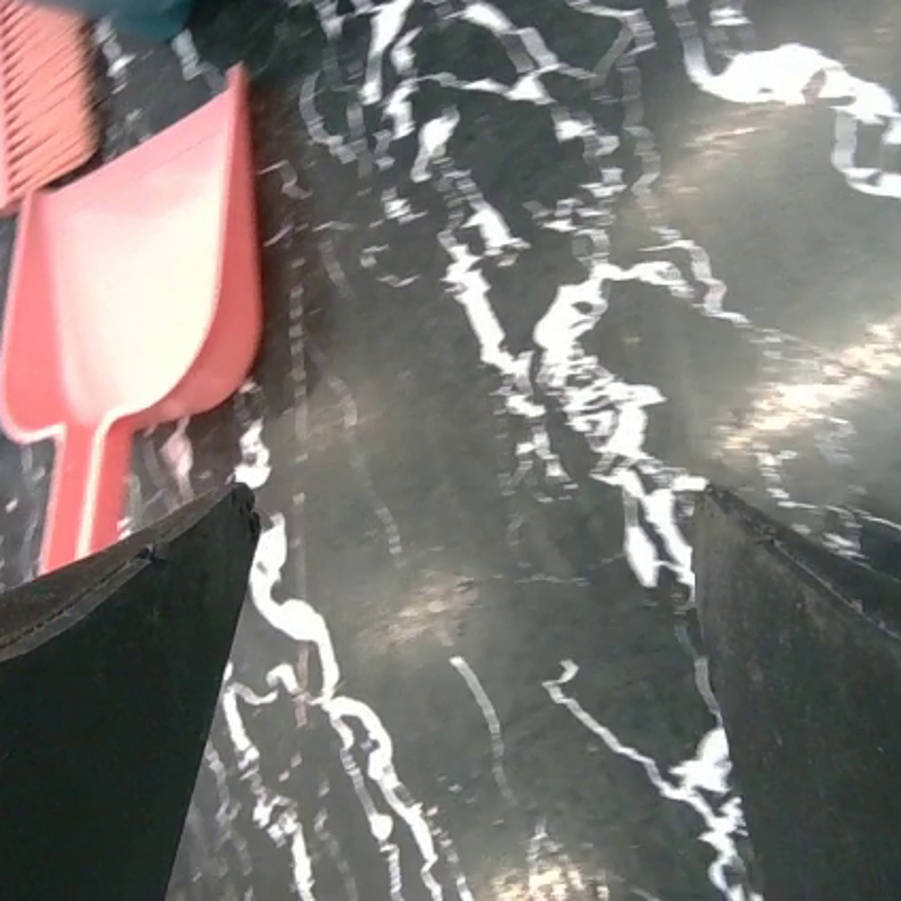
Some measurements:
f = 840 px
Prompt: Taking image rows numbered from the bottom, is the row of the thin pink plastic brush at (x=18, y=126) minus the row of the pink dustpan at (x=130, y=326) positive or negative?
Response: positive

Prompt: If someone blew on the thin pink plastic brush at (x=18, y=126) from the side facing the middle of the photo, which way would it drift in the image, left or right?
Response: left

